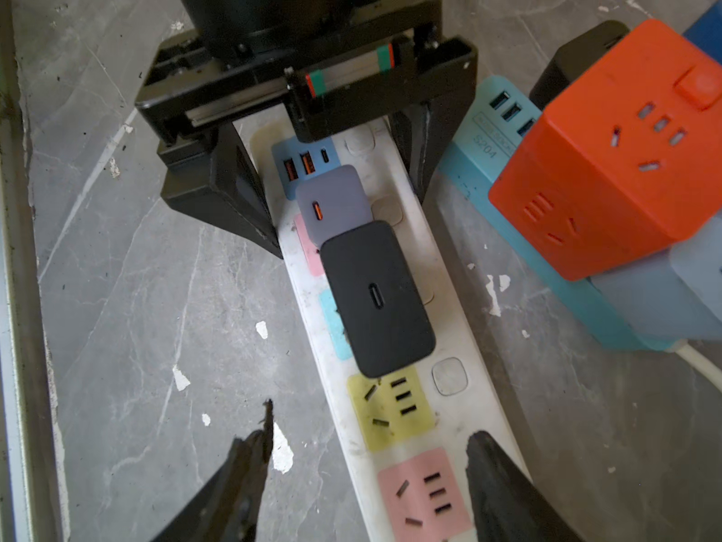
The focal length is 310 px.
Of the grey plug at (334, 203) and the black plug at (379, 299), which sits deeper in the scene?
=> The grey plug
The teal strip at (480, 145) or the glossy orange cube at (627, 154), which one's closer?
=> The glossy orange cube
What distance is the spot at (295, 253) from the camera at? Measure in centimetres.
=> Approx. 16.2 centimeters
am i right that the spot at (540, 340) is further from camera than the spot at (646, 114)
=> Yes
does the spot at (220, 361) sit closer to the lens than the spot at (296, 31) does
=> No
